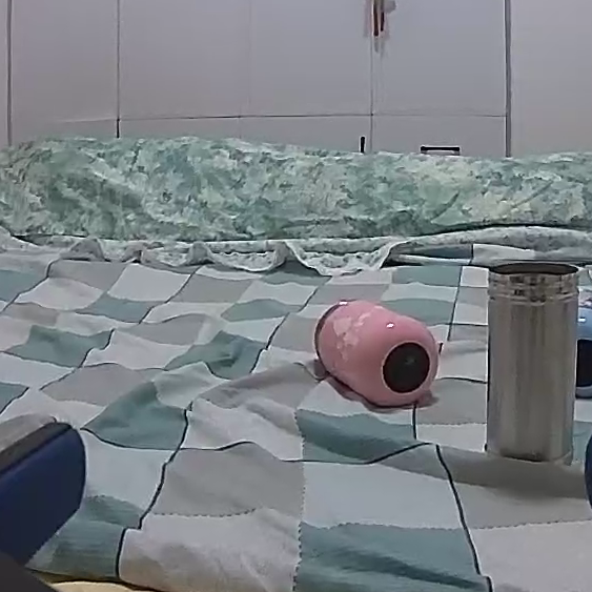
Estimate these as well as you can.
the pink cup camera range = 641 mm.
the pink cup width estimate = 76 mm.
